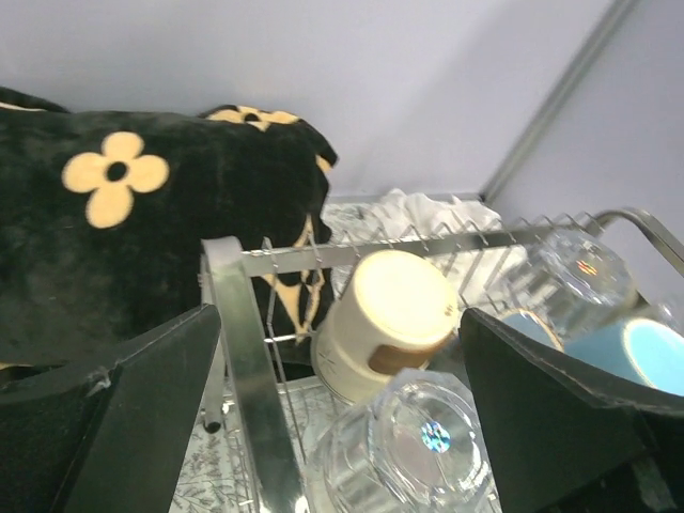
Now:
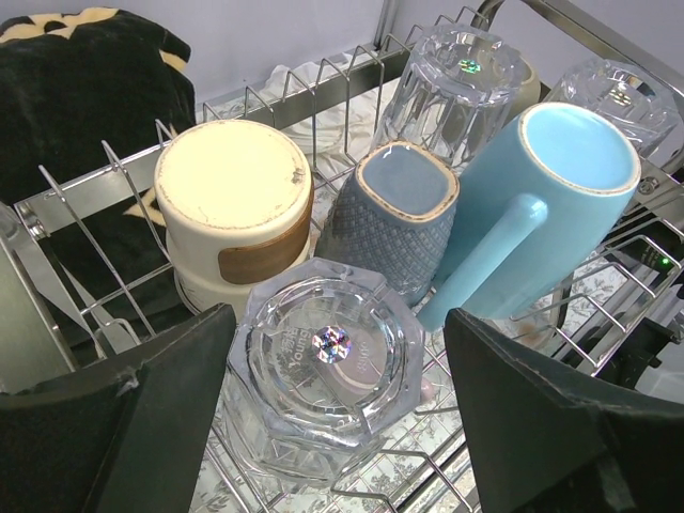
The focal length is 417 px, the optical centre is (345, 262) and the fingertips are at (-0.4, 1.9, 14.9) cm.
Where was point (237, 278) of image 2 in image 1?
[378, 367]
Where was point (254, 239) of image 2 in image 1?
[407, 346]
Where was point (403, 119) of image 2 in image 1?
[519, 286]
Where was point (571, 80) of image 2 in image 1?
[668, 304]
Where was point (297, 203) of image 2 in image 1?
[442, 331]
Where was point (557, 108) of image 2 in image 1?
[660, 329]
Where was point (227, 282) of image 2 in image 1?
[368, 367]
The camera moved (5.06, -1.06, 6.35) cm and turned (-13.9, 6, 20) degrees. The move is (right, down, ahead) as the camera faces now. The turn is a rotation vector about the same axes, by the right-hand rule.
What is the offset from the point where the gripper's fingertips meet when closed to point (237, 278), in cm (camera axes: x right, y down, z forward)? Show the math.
Match in image 1: (378, 367)
Lens distortion: small
Without the rotation = (378, 367) rotated by (13.9, -6, -20) degrees = (350, 256)
Parallax in x = 350 − 237 = 113 px
Pixels from centre = 350 − 345 = 5 px
Depth = (focal length × move right − pixels from centre × move ahead) / parallax = (417 × 5.06 − 5 × 6.35) / 113 = (2110.02 − 31.75) / 113 = 2078.27 / 113 = 18.4 cm
Right of the camera = (x − centre x) × depth / focal length = (237 − 345) × 18.4 / 417 = -4.8 cm
Down from the camera = (y − centre y) × depth / focal length = (278 − 262) × 18.4 / 417 = 0.7 cm
Offset = (right, down, depth) − fingertips = (-4.8, 0.7, 18.4) − (-0.4, 1.9, 14.9) = (-4.4, -1.2, 3.5) cm
If I closed now, would that point be between the fingertips? no
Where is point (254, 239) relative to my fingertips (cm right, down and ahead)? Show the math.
Match in image 1: (407, 346)
Lens distortion: small
Without the rotation = (407, 346) rotated by (13.9, -6, -20) degrees = (370, 227)
Parallax in x = 370 − 254 = 116 px
Pixels from centre = 370 − 345 = 25 px
Depth = (focal length × move right − pixels from centre × move ahead) / parallax = (417 × 5.06 − 25 × 6.35) / 116 = (2110.02 − 158.75) / 116 = 1951.27 / 116 = 16.8 cm
Right of the camera = (x − centre x) × depth / focal length = (254 − 345) × 16.8 / 417 = -3.7 cm
Down from the camera = (y − centre y) × depth / focal length = (239 − 262) × 16.8 / 417 = -0.9 cm
Offset = (right, down, depth) − fingertips = (-3.7, -0.9, 16.8) − (-0.4, 1.9, 14.9) = (-3.3, -2.8, 1.9) cm
If I closed now, would that point be between the fingertips? no
